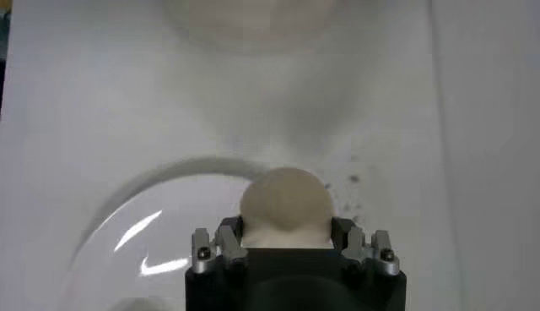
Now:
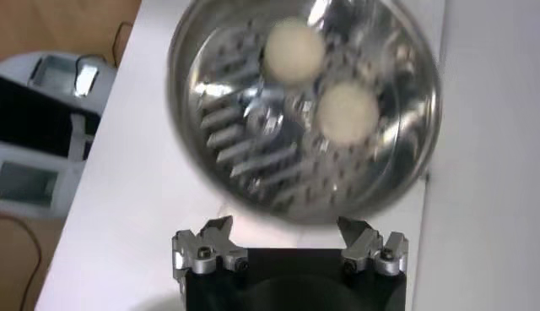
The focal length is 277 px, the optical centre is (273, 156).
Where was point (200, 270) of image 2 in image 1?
on the gripper
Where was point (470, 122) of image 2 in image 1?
out of view
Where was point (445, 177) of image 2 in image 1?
[418, 21]
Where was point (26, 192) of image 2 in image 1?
out of view
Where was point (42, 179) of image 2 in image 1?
out of view
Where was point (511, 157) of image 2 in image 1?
out of view
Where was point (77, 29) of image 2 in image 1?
out of view
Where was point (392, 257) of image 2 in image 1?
on the gripper
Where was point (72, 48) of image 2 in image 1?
out of view
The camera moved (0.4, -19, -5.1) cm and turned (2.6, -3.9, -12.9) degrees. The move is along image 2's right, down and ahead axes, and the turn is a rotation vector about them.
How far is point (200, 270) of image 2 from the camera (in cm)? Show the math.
Same point in image 1: it moves with the camera, so can't triangulate
Depth by eye ≈ 14.2 cm
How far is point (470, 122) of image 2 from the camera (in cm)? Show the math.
Same point in image 1: out of view, so can't triangulate
Depth by eye ≈ 55.2 cm
